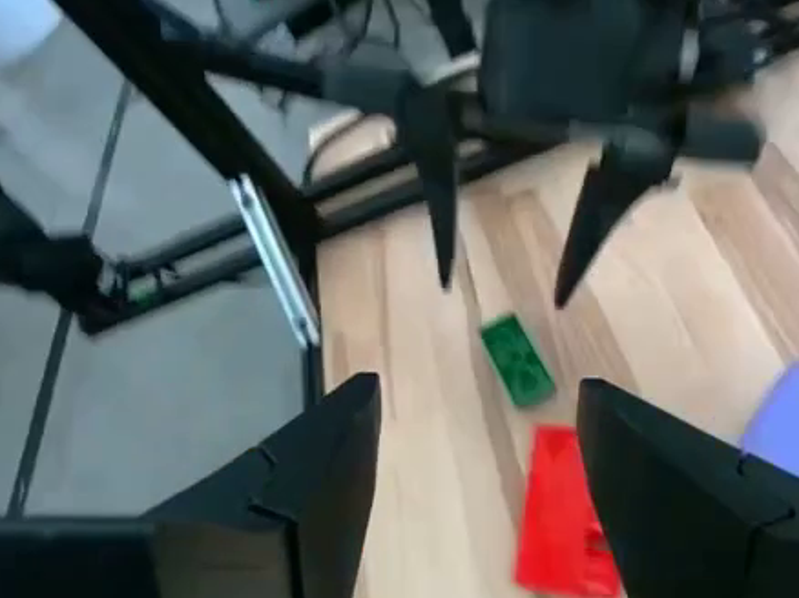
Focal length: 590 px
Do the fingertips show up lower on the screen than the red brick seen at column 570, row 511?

no

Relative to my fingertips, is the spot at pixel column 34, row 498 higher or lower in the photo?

lower

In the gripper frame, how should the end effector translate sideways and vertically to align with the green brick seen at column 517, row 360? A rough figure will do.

0.05m right, 0.13m down

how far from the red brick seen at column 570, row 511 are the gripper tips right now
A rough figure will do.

0.26m

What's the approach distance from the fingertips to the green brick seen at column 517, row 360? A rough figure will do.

0.28m

